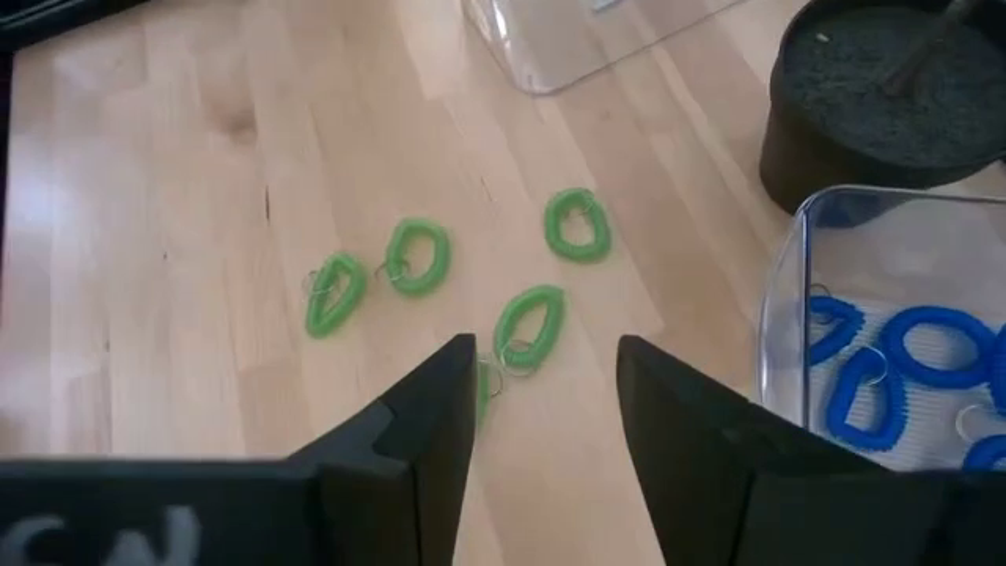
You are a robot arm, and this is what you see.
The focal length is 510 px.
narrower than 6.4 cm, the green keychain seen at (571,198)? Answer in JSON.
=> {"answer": true}
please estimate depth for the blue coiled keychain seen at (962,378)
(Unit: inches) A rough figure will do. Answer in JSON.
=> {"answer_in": 11}
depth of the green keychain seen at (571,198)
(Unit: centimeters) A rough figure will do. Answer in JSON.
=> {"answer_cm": 37}
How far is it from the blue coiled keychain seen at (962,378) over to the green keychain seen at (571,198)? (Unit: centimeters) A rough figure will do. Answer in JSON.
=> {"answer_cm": 25}
